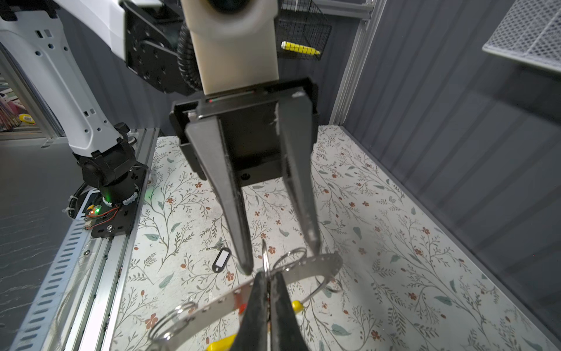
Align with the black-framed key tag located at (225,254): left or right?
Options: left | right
left

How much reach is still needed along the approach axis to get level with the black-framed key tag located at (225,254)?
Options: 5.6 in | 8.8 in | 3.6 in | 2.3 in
8.8 in

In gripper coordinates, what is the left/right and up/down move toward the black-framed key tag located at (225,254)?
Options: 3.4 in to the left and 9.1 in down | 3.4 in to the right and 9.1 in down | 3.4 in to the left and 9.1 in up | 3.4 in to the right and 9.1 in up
3.4 in to the left and 9.1 in down

